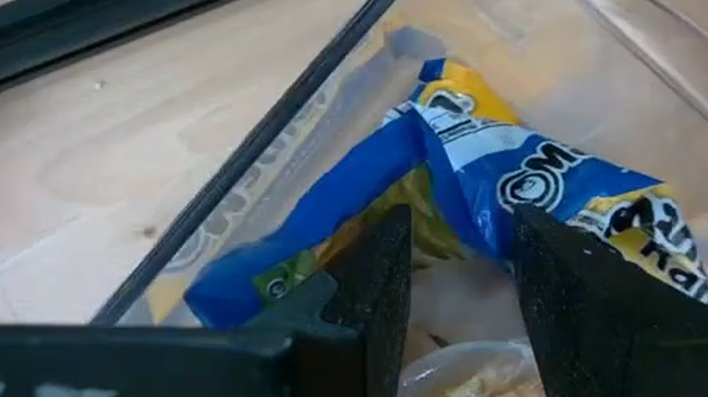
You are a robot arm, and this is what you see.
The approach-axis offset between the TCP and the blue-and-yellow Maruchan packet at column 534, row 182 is 0.005 meters.
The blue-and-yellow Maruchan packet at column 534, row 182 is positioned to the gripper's right.
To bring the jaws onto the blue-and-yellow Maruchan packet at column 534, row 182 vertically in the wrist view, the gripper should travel 0.007 meters up.
